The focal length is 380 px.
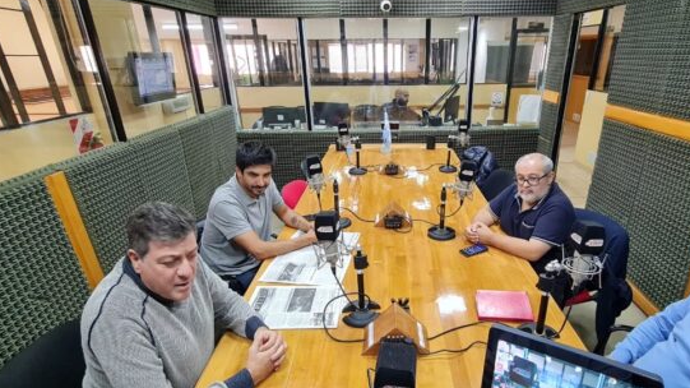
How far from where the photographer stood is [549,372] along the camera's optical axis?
0.87m

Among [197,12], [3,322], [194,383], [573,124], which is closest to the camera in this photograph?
[194,383]

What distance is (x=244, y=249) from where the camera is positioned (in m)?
2.39

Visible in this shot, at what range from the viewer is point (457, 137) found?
4966 millimetres

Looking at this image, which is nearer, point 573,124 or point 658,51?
point 658,51

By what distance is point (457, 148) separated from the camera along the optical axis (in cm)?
558

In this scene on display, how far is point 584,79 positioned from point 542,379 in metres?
11.5

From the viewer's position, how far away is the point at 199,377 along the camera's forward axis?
58.5 inches

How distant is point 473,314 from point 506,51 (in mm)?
6280

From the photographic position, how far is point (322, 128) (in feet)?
19.2

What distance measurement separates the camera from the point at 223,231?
2.42 meters

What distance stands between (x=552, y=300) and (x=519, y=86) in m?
5.89

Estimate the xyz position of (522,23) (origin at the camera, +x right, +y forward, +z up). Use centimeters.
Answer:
(283, 593, 269)

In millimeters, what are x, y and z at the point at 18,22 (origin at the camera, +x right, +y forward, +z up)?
(-2289, 3104, 1206)

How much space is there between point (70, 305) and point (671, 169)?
417 cm

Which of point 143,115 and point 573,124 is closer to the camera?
point 143,115

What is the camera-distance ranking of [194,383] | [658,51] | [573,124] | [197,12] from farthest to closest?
[573,124] → [197,12] → [658,51] → [194,383]

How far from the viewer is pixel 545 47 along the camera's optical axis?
5.44 meters

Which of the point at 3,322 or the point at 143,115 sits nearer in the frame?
the point at 3,322

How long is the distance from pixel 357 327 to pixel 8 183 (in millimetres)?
1972

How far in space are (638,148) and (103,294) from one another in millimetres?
3819

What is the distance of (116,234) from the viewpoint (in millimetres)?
2875

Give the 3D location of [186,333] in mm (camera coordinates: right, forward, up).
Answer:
(-559, 1421, -507)
